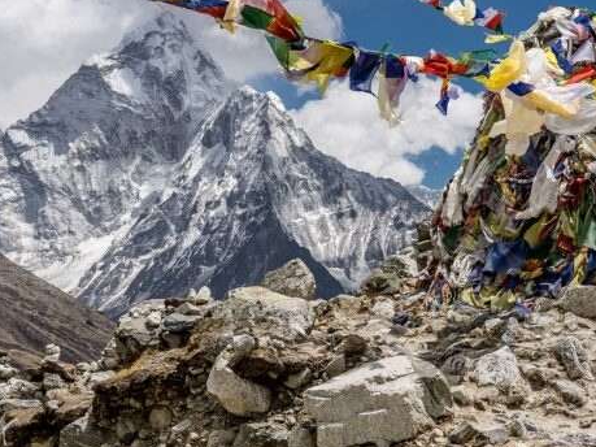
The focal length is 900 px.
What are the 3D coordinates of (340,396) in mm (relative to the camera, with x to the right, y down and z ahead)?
(389, 1577, 8133)

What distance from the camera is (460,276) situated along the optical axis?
1432cm

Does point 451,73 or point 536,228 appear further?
point 536,228

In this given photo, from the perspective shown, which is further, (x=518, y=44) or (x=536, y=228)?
(x=536, y=228)

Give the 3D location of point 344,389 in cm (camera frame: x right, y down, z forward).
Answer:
(43, 151, 814)

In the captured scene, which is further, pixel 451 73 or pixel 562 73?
pixel 562 73

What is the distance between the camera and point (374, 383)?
824 centimetres

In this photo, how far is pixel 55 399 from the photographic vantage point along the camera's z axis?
11771 millimetres

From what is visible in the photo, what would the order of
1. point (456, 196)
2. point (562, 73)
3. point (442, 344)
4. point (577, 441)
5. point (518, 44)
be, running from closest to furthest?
point (577, 441)
point (518, 44)
point (442, 344)
point (562, 73)
point (456, 196)

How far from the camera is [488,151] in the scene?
1529 centimetres

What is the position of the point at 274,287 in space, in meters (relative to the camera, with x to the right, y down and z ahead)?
(-0.45, 1.23, 17.12)

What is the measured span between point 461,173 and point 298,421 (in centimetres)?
823

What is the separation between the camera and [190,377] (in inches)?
404

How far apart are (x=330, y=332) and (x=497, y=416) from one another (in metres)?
4.16

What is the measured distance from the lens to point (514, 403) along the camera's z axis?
8690 millimetres

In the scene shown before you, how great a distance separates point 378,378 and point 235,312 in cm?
355

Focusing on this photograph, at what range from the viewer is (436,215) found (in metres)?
16.6

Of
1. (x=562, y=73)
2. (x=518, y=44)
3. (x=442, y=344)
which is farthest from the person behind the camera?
(x=562, y=73)

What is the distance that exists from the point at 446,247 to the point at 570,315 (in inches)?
192

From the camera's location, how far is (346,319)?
43.4 ft

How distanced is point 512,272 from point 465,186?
235cm

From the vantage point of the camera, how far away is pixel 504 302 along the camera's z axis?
521 inches

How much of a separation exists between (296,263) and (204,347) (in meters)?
7.69
